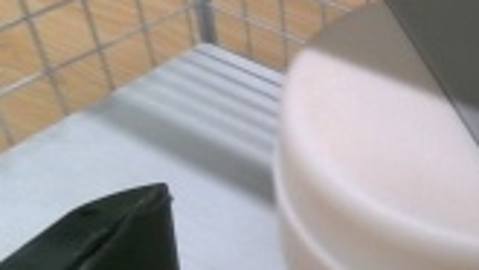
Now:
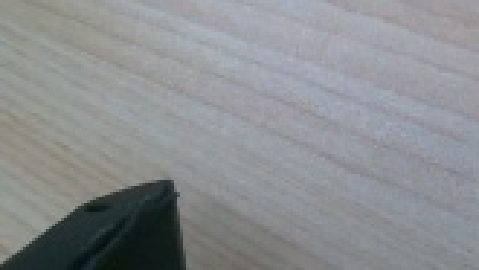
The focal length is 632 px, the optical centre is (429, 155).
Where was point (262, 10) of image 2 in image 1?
out of view
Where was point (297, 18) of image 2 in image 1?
out of view
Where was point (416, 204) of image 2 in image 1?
out of view
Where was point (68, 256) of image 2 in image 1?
on the gripper
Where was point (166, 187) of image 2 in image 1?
on the gripper
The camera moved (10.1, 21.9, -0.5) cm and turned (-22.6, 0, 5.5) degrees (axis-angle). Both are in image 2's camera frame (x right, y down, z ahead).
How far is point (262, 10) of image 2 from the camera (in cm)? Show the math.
In image 1: out of view, so can't triangulate
Depth ≈ 12.4 cm
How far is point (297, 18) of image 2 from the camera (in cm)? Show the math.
In image 1: out of view, so can't triangulate
Depth ≈ 12.3 cm
